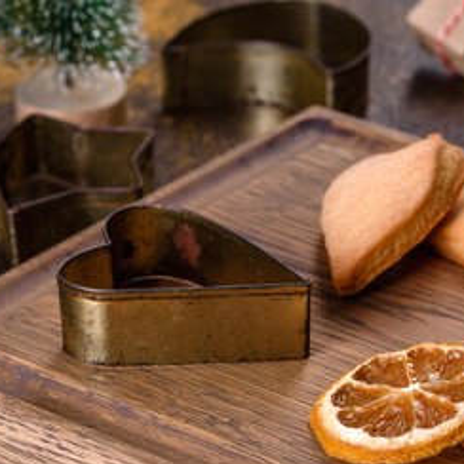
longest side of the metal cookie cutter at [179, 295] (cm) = 6.7
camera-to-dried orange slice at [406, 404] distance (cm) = 69.8
